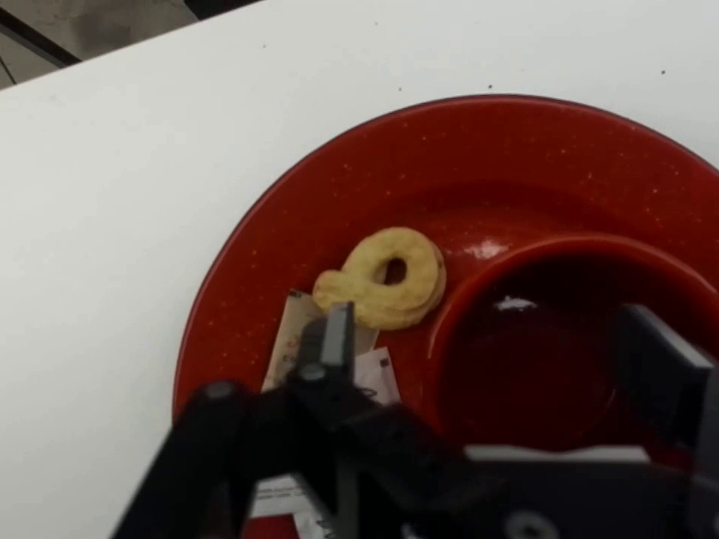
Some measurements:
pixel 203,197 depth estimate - 259 mm
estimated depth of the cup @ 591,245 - 163 mm
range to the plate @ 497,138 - 225 mm
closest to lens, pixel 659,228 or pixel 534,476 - pixel 534,476
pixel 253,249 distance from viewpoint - 239 mm
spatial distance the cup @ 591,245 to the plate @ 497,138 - 79 mm
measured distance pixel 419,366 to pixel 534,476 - 156 mm
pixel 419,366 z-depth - 247 mm
